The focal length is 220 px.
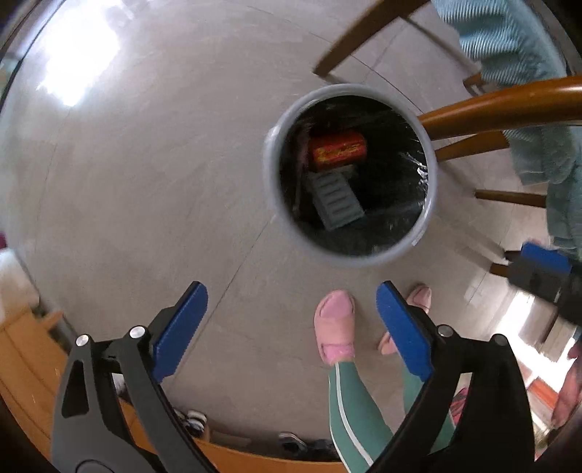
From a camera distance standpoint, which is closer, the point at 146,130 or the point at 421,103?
the point at 146,130

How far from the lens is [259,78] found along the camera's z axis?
374 millimetres

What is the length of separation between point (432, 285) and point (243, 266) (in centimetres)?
48.3

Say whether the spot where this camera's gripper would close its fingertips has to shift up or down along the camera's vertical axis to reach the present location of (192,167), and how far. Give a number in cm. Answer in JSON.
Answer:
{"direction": "up", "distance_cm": 15.2}

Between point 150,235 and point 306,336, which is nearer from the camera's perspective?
point 150,235

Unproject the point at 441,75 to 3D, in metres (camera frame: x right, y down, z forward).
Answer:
(0.440, -0.454, 0.434)

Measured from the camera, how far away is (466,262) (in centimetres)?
51.1

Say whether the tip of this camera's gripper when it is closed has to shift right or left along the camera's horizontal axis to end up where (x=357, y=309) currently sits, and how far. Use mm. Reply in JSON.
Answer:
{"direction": "right", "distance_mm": 150}

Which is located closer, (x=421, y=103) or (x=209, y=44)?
(x=209, y=44)

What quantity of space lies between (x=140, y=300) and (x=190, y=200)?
0.27 metres

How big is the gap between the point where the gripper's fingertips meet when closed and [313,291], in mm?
341

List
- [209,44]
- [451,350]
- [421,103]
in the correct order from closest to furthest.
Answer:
[451,350], [209,44], [421,103]

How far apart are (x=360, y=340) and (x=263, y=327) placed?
0.805 feet

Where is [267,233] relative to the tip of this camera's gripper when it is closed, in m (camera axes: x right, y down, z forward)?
(-0.045, -0.028, 0.288)

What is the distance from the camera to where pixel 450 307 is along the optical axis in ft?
1.73

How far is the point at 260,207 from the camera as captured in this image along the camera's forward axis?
409 mm

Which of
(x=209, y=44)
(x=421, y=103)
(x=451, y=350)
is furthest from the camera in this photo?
(x=421, y=103)

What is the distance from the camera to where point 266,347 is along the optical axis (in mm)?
457

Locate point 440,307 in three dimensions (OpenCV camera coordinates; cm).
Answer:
(43.1, 22.7, 52.2)

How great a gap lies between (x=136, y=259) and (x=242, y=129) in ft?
1.14

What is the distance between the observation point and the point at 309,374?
0.48 metres

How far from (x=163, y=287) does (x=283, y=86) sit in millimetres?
479

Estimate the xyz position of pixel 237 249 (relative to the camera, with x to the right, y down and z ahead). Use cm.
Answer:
(-10.5, 3.8, 41.8)

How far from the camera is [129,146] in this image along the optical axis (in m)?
0.36

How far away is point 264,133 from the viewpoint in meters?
0.39

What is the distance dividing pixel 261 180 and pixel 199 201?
0.405 feet

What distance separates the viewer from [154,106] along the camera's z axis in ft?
1.16
